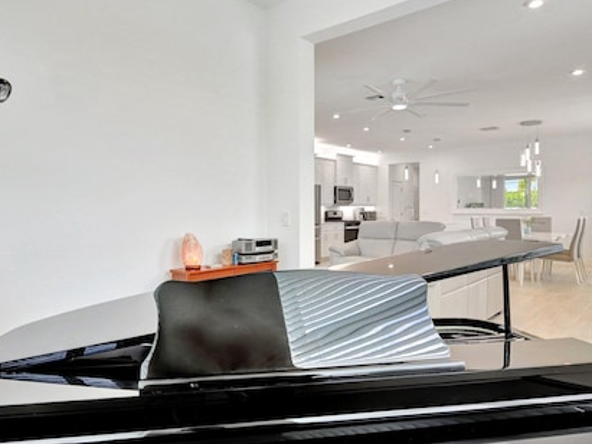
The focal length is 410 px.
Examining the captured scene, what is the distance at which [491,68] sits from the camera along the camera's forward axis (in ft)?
14.8

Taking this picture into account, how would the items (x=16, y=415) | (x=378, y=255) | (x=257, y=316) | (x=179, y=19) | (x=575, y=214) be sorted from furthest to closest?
(x=575, y=214)
(x=378, y=255)
(x=179, y=19)
(x=257, y=316)
(x=16, y=415)

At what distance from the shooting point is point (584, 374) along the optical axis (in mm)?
1011

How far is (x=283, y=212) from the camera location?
10.6 feet

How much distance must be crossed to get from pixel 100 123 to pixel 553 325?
4341 mm

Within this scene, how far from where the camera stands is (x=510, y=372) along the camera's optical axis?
3.17ft

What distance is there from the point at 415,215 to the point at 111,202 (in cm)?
981

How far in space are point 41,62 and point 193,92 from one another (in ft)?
3.23

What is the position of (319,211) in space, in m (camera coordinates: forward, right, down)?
(8.59, 0.45, -0.23)

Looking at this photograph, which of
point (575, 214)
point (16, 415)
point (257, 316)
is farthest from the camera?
point (575, 214)

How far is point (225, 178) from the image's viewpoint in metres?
3.04

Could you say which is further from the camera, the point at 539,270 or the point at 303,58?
the point at 539,270

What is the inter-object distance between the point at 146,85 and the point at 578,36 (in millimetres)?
3712

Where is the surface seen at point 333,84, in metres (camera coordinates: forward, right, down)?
(4.98, 0.44, -1.69)

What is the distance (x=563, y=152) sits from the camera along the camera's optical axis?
28.7ft

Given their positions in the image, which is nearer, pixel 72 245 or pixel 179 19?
pixel 72 245

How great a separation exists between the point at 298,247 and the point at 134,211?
125 cm

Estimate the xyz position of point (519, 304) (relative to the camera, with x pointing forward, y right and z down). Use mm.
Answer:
(4936, 2592, 966)

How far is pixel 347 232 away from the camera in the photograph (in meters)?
9.77

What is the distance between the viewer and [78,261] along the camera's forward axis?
223cm

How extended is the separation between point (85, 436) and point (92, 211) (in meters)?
1.80

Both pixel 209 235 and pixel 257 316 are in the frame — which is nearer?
pixel 257 316

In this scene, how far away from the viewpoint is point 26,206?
2011 millimetres
